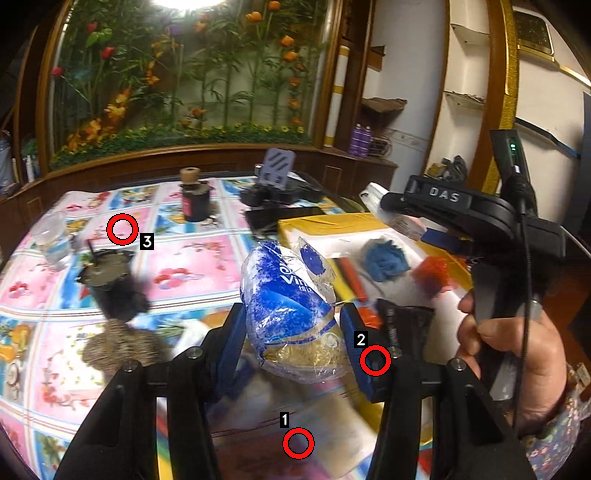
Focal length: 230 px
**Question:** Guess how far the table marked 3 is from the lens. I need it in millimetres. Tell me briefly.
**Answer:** Close to 329 mm.

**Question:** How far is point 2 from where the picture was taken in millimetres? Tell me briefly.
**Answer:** Roughly 73 mm from the viewpoint.

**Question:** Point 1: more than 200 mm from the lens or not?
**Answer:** nope

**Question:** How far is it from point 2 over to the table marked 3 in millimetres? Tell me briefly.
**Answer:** Best guess: 438 mm.

